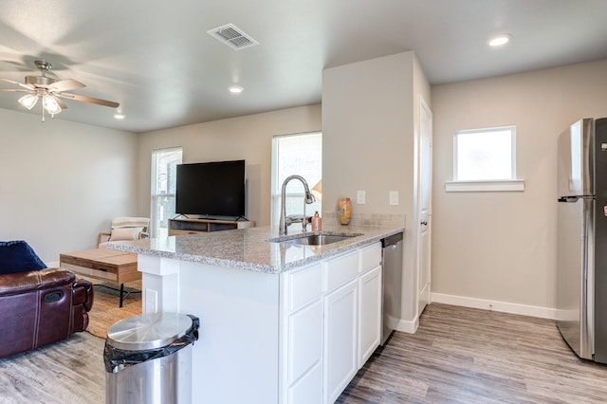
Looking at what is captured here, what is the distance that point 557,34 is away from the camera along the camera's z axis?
101 inches

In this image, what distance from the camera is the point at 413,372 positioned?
2.20m

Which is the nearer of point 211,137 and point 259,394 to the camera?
point 259,394

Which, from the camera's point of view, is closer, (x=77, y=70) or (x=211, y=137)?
(x=77, y=70)

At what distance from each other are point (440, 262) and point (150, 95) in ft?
13.5

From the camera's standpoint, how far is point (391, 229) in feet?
9.17

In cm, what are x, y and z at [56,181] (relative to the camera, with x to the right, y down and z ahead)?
(-413, -34, 541)

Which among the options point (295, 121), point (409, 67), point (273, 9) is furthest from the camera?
point (295, 121)

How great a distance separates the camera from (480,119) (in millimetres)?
3482

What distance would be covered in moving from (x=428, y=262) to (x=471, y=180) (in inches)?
39.6

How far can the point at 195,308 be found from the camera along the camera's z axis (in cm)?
155

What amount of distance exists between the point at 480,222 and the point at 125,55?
155 inches

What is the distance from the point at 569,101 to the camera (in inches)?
123

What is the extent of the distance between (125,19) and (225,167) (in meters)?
2.93

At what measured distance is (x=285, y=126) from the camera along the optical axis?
4.84m

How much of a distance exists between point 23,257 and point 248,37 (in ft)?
8.07

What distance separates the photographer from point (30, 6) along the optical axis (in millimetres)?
2219

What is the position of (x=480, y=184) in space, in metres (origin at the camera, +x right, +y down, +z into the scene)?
(1.90, -0.19, 3.48)

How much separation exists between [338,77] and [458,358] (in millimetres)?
2655

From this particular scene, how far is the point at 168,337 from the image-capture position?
1.33m

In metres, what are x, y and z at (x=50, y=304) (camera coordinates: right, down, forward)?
(-1.94, 0.79, 2.49)

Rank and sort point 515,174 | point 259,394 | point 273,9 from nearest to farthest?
1. point 259,394
2. point 273,9
3. point 515,174

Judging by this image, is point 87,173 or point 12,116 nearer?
point 12,116
